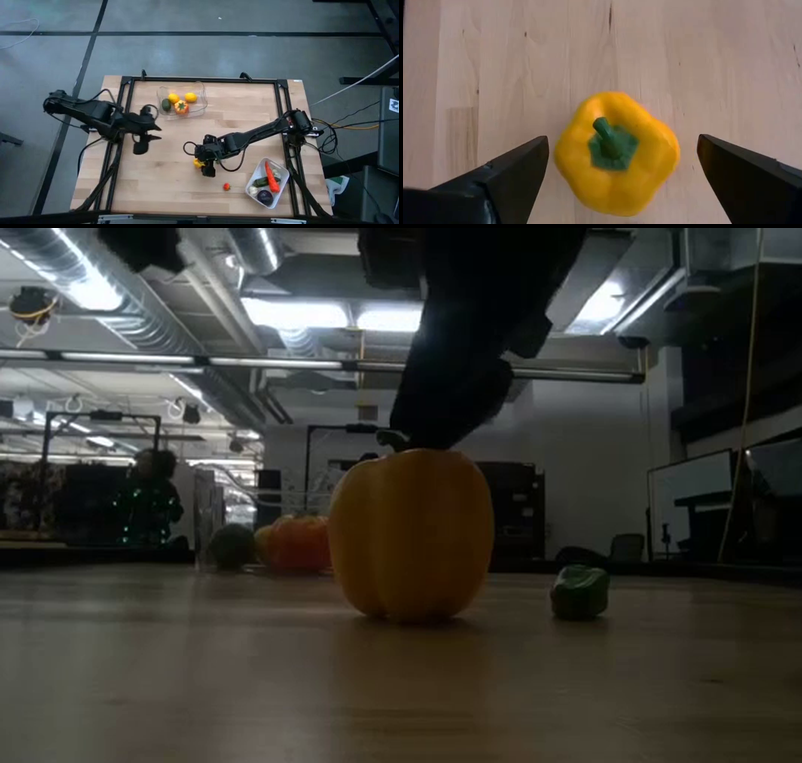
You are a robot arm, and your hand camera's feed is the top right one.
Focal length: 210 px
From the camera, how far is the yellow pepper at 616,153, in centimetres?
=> Its depth is about 11.2 centimetres.
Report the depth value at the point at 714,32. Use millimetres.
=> About 195 millimetres.
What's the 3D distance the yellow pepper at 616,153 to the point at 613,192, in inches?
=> Roughly 0.8 inches.
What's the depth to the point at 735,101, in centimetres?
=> About 18.6 centimetres from the camera.
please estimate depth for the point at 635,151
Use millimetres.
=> About 114 millimetres from the camera.
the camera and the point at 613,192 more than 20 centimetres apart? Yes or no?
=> no
